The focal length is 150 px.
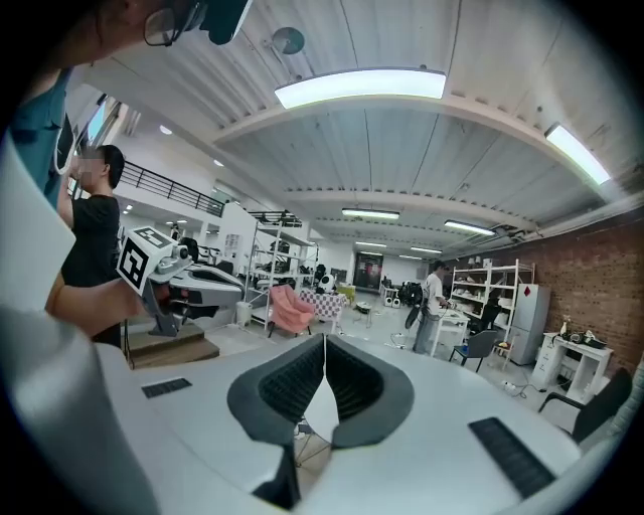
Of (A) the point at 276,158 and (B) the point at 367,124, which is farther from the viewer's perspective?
(A) the point at 276,158

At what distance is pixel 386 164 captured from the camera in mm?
3595

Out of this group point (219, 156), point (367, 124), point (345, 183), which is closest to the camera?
point (367, 124)

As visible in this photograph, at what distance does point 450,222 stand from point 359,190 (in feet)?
11.88

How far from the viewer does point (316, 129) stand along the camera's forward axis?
9.193ft

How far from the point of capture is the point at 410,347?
4.51m

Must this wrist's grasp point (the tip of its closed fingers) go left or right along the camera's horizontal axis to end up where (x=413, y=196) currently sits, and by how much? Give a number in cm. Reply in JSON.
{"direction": "right", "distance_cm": 317.3}

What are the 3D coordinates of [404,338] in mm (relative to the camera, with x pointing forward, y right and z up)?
(5301, 3226, -3033)

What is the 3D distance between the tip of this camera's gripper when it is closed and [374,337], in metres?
6.21

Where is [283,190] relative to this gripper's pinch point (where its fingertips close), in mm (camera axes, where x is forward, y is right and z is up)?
(6013, -1696, 3142)

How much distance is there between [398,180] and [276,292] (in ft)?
16.86

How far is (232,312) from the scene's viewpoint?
14.633 ft

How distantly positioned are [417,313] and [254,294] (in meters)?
5.54

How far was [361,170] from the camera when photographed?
4.11 metres

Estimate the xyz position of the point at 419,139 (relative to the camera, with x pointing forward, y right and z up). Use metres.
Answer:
(2.466, 2.095, 2.682)

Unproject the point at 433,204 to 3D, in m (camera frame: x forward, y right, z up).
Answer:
(4.453, 3.829, 2.002)

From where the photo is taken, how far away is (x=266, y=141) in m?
3.26

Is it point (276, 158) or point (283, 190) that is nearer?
point (276, 158)

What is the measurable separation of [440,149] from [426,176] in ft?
3.75

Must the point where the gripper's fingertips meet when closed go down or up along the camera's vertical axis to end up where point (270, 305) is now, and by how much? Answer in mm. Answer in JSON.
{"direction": "down", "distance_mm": 1349}

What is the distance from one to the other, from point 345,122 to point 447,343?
798.3 cm

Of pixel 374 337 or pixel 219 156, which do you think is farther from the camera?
pixel 374 337

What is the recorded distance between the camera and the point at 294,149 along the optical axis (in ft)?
11.65

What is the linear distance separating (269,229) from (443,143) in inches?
212.26

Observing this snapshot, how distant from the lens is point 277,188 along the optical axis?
19.076ft

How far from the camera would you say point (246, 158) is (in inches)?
156.73

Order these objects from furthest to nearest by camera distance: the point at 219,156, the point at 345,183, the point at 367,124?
1. the point at 345,183
2. the point at 219,156
3. the point at 367,124
